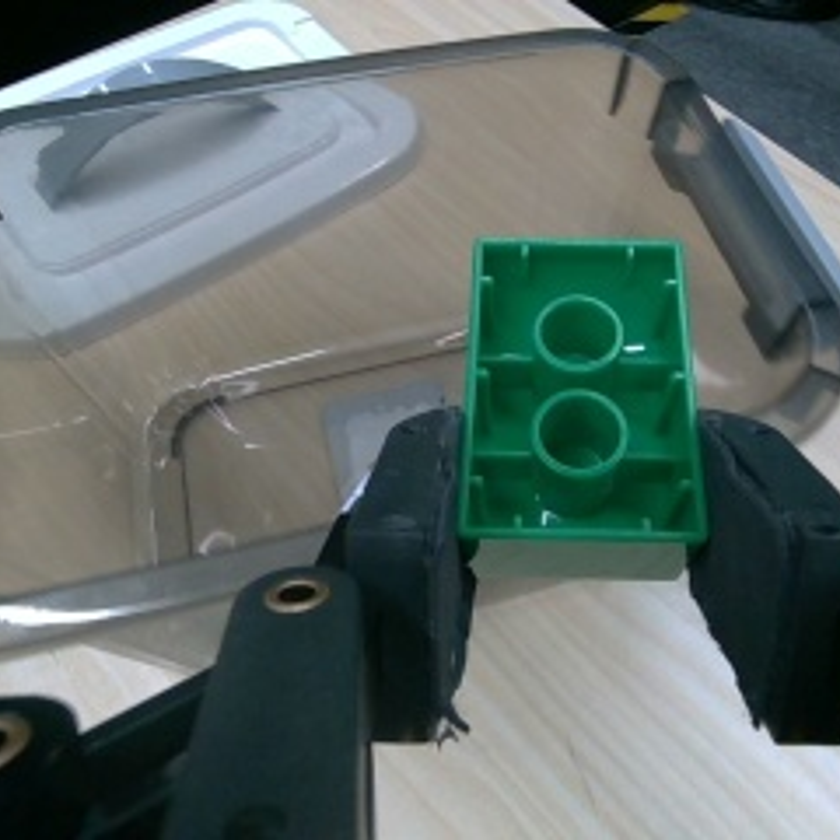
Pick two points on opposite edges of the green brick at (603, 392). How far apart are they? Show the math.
True size ≈ 2.8 cm
Edge pixels: (467, 392), (694, 392)
Size in pixels = 694 − 467 = 227 px
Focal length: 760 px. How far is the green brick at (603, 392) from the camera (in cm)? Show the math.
Depth = focal length × true size ÷ size in pixels = 760 × 2.8 ÷ 227 = 9.4 cm
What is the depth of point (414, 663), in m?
0.074
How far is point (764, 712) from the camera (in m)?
0.077
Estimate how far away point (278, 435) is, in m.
0.316
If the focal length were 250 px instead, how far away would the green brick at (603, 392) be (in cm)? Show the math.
Depth = focal length × true size ÷ size in pixels = 250 × 2.8 ÷ 227 = 3.1 cm
